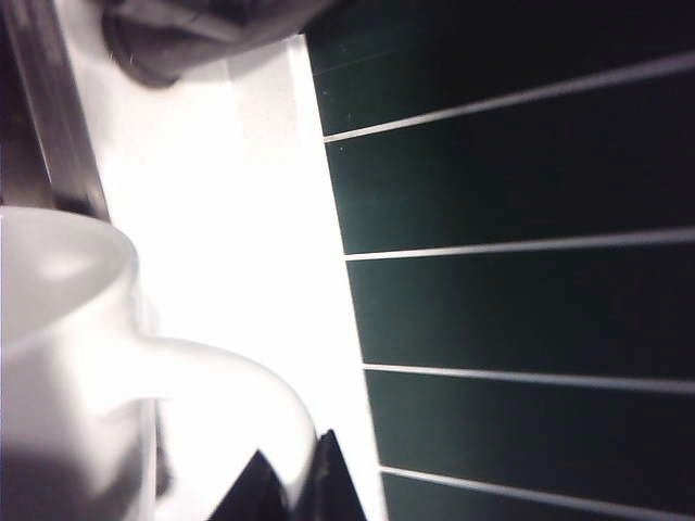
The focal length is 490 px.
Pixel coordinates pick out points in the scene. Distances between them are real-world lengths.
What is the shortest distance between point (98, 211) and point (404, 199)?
0.166m

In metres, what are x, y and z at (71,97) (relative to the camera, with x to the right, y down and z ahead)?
(-0.129, -0.074, 0.227)

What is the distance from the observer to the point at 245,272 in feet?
1.088

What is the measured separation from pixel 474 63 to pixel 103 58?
0.625 feet

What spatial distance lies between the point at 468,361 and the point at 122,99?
0.245 m

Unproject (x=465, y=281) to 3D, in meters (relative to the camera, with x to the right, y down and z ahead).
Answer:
(0.066, 0.014, 0.294)

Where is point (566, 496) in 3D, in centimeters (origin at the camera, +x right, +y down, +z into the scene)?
(12.7, 14.2, 29.6)

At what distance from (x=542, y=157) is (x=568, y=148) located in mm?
13

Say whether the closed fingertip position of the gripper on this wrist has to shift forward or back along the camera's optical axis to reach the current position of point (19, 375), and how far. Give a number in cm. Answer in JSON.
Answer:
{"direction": "back", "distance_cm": 1.9}

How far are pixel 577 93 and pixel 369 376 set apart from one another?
0.214 metres

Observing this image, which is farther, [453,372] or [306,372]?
[306,372]

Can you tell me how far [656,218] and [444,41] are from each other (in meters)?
0.142

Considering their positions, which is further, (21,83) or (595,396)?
(595,396)

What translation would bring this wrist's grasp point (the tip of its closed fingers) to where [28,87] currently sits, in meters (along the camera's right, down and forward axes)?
(-0.129, -0.110, 0.114)

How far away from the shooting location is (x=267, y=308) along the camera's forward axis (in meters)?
0.347

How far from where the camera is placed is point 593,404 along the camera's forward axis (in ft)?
0.907

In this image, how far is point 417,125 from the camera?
0.288m

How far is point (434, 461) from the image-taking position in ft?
1.091

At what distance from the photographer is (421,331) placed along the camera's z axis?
31.5cm

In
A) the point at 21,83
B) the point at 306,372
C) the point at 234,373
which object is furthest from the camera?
the point at 306,372

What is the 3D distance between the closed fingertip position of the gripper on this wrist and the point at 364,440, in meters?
0.271

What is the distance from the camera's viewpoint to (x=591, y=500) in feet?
0.949

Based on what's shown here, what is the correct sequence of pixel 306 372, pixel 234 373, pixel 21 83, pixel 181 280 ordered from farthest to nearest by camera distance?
pixel 306 372 > pixel 181 280 > pixel 21 83 > pixel 234 373

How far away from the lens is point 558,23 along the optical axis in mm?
242

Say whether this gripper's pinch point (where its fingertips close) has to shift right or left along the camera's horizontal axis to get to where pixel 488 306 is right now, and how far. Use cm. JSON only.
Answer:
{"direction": "right", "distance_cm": 8.8}

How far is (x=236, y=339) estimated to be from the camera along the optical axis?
0.320m

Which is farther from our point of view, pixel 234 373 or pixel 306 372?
pixel 306 372
